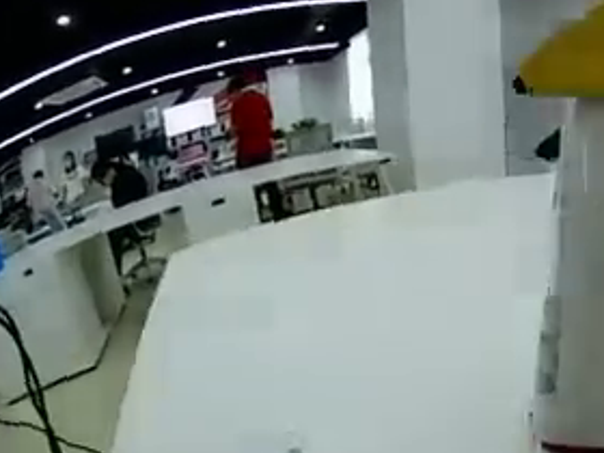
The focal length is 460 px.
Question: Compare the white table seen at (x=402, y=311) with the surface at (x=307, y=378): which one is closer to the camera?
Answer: The surface at (x=307, y=378) sits closer.

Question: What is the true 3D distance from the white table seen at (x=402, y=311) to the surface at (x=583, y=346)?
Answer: Around 0.44 m.

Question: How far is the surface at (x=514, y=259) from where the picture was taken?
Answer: Looks like 0.61 m.

